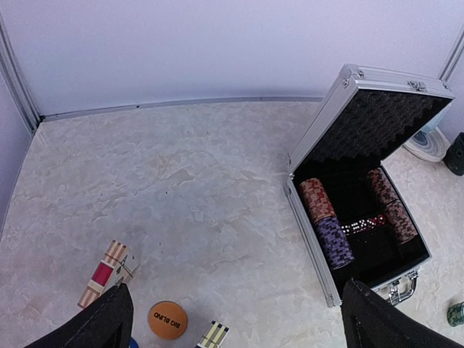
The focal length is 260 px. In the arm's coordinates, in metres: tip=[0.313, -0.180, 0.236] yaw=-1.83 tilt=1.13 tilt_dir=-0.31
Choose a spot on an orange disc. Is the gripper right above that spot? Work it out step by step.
Orange disc: pixel (167, 315)
Spot straight below the gripper: (217, 329)
Offset right in the image ≈ -0.061 m
Offset up in the image ≈ 0.019 m
Image right, in the arm's axes = (cos(yaw), sin(yaw)) = (cos(-1.83), sin(-1.83)) = (-0.256, -0.967)
Image up, in the arm's axes = (-sin(yaw), cos(yaw)) = (0.967, -0.256)
Move = offset right × image right + offset up × image up = -0.061 × (-0.256, -0.967) + 0.019 × (0.967, -0.256) = (0.034, 0.054) m
Goal = tip + move = (0.313, -0.180) + (0.034, 0.054) = (0.347, -0.126) m
Length of the move = √(0.034² + 0.054²) = 0.064 m
Lined up (within 0.02 m)? 0.064 ≥ 0.02, so no
